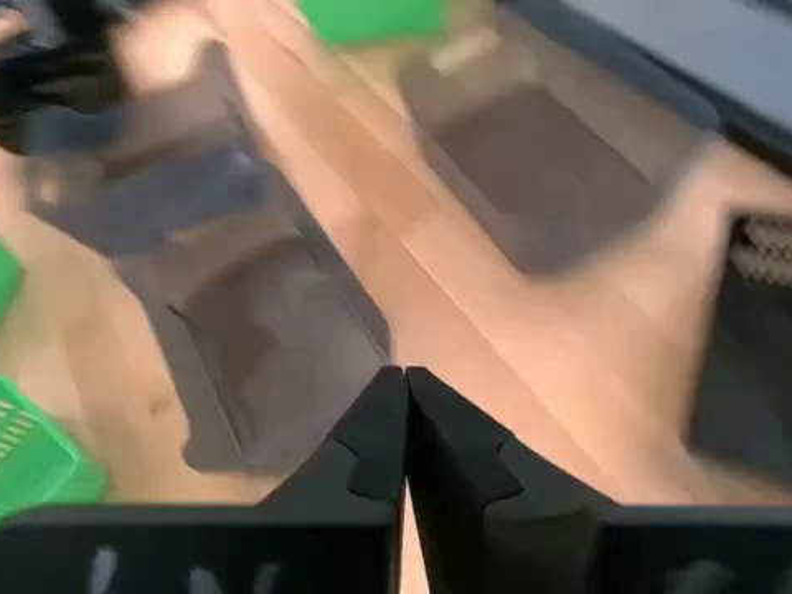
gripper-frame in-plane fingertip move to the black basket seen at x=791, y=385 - Right: 241 mm and down: 100 mm.
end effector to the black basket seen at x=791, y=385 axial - 173 mm.
